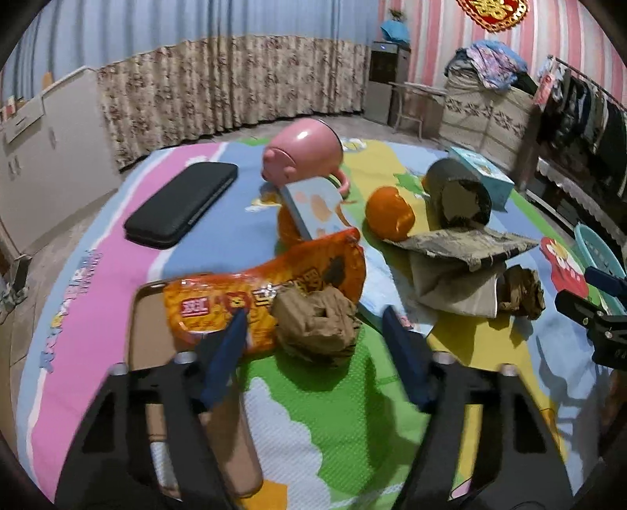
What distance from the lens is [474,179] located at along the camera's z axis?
7.63 inches

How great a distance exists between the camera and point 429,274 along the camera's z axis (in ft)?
0.52

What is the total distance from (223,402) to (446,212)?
0.26 m

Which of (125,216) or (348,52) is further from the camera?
(348,52)

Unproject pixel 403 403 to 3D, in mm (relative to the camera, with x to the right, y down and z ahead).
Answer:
(52, 88, 112)

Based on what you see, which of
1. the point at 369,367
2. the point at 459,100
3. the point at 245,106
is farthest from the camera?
the point at 245,106

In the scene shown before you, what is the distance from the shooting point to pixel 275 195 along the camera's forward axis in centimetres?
26.1

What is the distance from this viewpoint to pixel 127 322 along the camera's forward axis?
13.0 cm

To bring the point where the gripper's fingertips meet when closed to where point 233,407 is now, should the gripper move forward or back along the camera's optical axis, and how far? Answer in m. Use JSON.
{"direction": "back", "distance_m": 0.023}

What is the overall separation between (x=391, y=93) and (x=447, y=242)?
2.74 m

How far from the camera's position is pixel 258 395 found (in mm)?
115

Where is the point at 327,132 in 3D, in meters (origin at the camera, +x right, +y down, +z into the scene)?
(0.016, -0.127, 0.242)

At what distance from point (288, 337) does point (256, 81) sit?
2.42 meters

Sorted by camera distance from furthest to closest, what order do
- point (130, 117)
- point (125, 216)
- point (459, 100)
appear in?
point (459, 100)
point (130, 117)
point (125, 216)

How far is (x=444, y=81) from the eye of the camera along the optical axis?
6.055ft

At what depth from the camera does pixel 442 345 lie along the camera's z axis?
0.456ft

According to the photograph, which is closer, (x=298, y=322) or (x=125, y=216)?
(x=298, y=322)

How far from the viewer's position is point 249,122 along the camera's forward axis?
2.08 meters

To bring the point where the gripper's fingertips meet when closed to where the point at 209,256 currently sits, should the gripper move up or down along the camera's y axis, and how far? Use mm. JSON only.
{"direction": "up", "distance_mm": 29}

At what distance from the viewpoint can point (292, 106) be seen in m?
2.24

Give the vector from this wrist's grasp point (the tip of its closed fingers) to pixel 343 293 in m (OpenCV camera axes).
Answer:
(0.018, -0.008, 0.016)

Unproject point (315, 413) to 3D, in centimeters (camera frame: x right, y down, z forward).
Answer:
(0.1, 8.8, 10.9)

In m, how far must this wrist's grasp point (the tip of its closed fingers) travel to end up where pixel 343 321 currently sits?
0.02

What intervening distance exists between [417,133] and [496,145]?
952mm

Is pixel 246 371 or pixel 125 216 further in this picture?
pixel 125 216

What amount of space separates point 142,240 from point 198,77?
2067mm

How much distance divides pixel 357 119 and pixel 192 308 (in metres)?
2.93
